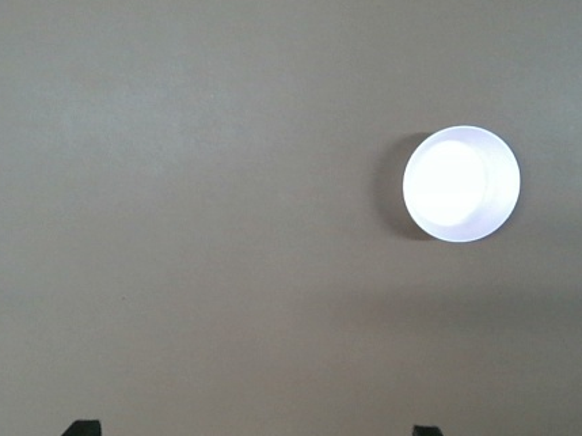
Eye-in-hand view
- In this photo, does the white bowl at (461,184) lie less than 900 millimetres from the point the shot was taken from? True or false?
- true
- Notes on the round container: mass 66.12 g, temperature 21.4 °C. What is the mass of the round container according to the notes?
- 66.12 g
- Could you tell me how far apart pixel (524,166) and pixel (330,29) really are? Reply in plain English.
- The distance is about 260 millimetres.
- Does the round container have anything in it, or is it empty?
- It looks empty
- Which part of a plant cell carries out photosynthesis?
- The chloroplast
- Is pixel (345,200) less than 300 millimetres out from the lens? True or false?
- false
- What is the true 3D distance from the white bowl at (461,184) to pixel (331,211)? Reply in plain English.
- I'd say 148 millimetres.
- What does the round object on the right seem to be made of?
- It seems to be made of smooth plastic.
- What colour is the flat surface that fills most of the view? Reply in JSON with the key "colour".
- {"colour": "greyish brown"}
